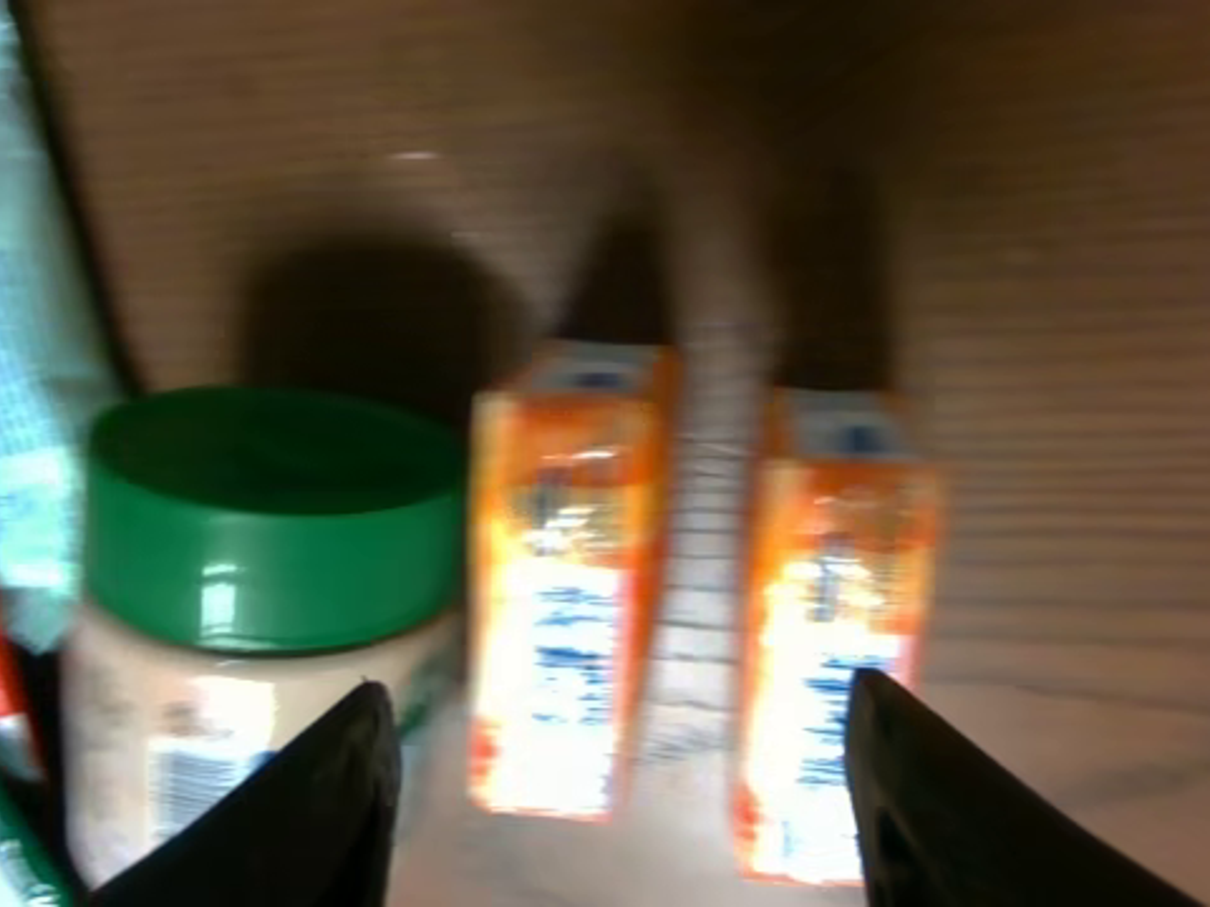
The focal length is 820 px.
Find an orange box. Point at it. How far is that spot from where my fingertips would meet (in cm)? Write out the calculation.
Where the fingertips would meet: at (603, 750), depth ≈ 9.5 cm
Orange box: at (845, 490), depth ≈ 11.7 cm
Forward = object depth - fingertip depth = 11.7 - 9.5 = 2.2 cm
Right of the fingertips ≈ 3.5 cm
Down from the fingertips ≈ -2.9 cm
Distance = √(forward² + right² + down²) = √(2.2² + 3.5² + (-2.9)²) = 5.0 cm
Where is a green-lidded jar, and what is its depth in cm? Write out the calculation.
Pixel: (273, 495)
Opposite edges: (75, 631), (453, 647)
Span in pixels = √((453 - 75)² + (647 - 631)²) = 378 px
Actual span ≈ 5.9 cm
Distance from the camera = focal length × actual span / span in pixels = 820 × 5.9 / 378 = 12.8 cm
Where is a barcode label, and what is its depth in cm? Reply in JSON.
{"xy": [200, 772], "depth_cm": 12.7}
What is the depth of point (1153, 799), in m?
0.18
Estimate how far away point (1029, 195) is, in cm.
14.9
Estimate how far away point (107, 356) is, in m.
0.18
